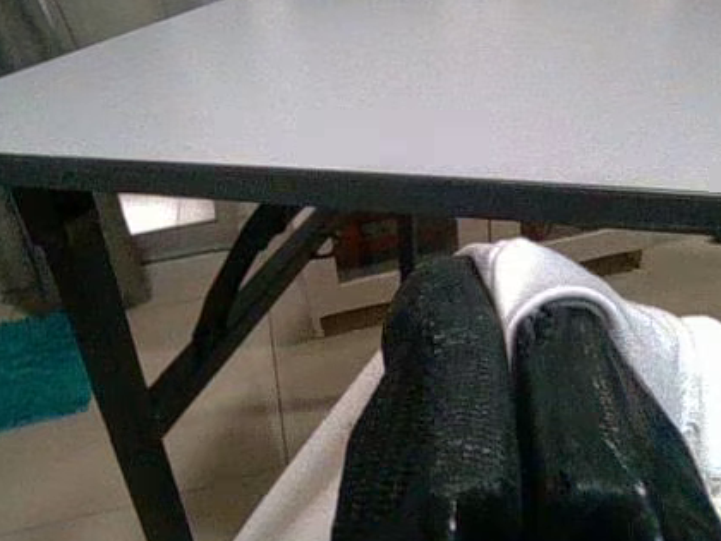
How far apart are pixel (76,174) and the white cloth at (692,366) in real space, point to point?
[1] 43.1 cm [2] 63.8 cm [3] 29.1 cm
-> 3
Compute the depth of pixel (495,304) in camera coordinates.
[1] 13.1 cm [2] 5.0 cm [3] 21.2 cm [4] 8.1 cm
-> 4
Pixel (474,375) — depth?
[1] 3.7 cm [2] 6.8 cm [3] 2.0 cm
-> 2
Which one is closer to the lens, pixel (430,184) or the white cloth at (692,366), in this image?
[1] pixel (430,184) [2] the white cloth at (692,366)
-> 2
